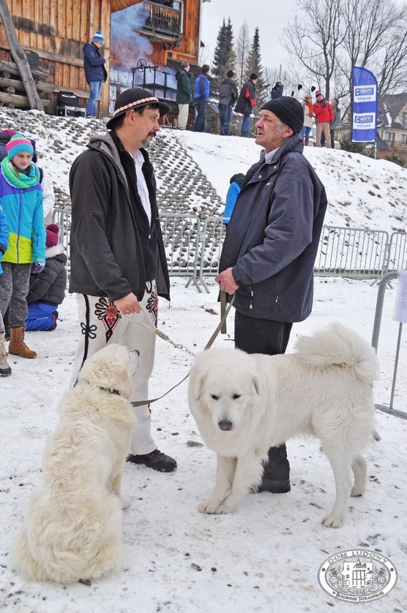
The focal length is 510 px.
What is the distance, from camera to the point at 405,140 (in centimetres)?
7469

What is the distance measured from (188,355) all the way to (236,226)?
324cm

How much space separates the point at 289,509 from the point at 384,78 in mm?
44783

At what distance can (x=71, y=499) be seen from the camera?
2283mm

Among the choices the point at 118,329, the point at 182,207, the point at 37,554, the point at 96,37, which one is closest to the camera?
the point at 37,554

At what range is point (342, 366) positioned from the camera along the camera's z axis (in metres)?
3.10

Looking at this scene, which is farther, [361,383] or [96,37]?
[96,37]

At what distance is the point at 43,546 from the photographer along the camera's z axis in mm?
2244

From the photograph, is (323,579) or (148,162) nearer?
(323,579)

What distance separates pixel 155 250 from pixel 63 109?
52.4 feet

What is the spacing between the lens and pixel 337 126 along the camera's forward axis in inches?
1708

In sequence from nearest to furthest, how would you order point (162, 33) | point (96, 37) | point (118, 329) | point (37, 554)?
point (37, 554), point (118, 329), point (96, 37), point (162, 33)

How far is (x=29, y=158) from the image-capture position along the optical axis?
553 centimetres

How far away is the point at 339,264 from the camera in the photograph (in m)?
13.3

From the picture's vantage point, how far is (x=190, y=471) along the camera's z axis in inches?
142

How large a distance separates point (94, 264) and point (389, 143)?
256 ft

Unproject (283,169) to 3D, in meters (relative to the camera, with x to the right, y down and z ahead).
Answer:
(0.49, -0.83, 3.07)

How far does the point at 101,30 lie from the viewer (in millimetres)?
18781

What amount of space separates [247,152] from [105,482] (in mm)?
18467

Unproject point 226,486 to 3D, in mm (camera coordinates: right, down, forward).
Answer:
(144, 1121, 3148)

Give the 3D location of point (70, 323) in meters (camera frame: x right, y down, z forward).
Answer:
(-1.94, 0.25, 7.38)

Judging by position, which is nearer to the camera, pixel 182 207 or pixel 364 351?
pixel 364 351

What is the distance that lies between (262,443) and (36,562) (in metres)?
1.36
